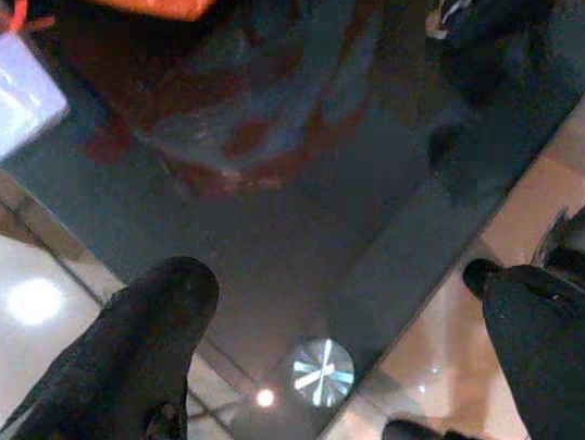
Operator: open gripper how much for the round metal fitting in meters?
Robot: 0.031 m
